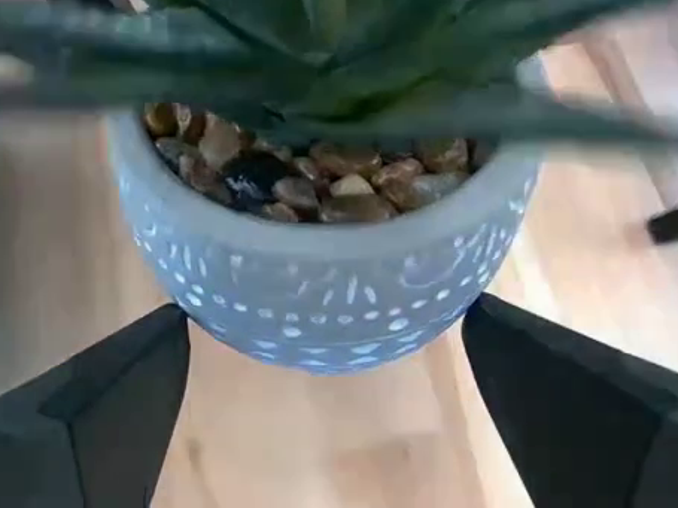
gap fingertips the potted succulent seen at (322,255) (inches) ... 1.9
